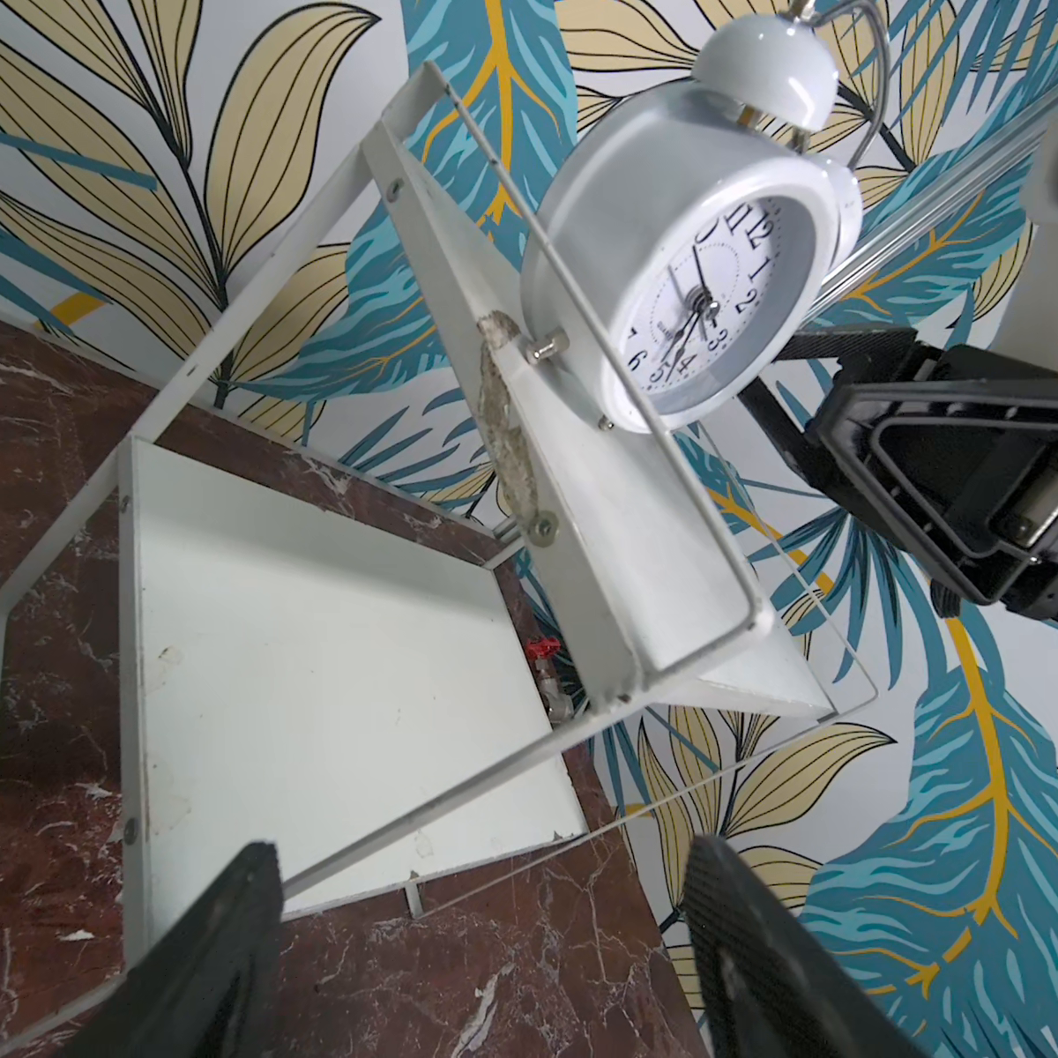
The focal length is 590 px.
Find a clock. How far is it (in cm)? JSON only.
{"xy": [697, 222], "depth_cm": 15.3}
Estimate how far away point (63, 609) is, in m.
0.375
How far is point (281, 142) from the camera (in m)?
0.468
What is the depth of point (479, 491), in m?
0.925
